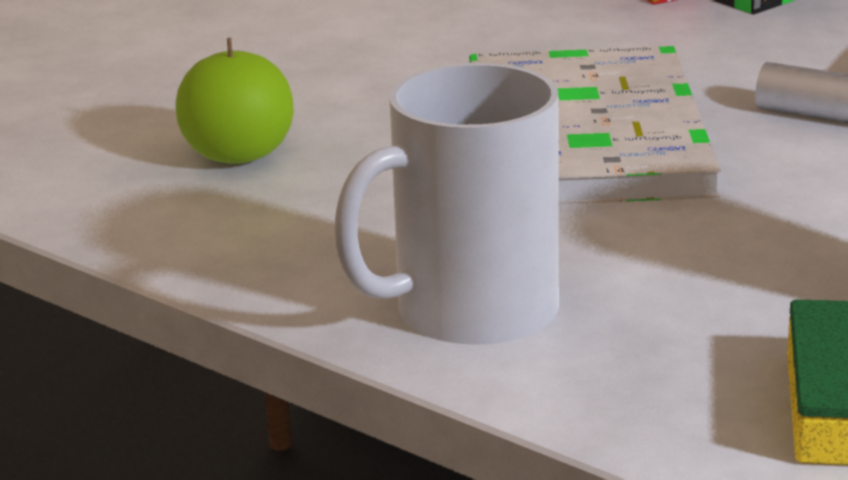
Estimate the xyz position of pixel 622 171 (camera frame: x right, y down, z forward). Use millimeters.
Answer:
(101, -35, 1006)

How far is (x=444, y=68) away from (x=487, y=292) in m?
0.106

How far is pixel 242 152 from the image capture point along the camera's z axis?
104.5 cm

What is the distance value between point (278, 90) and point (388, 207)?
0.092 m

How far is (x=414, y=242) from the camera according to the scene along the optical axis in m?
0.875

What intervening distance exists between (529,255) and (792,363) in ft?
0.413

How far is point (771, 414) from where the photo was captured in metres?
0.823

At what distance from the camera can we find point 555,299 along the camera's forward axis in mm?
901

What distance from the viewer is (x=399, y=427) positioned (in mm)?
856

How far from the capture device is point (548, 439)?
0.811m

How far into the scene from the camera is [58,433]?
2.542 meters

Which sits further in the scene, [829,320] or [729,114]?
[729,114]

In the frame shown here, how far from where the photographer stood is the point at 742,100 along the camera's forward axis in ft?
3.687

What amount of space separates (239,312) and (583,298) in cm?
16.0

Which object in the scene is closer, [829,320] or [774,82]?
[829,320]

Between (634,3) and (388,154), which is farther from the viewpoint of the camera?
(634,3)

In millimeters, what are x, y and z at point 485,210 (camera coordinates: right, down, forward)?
(27, -13, 854)

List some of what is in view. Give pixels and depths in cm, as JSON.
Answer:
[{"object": "book", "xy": [623, 124], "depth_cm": 106.0}]
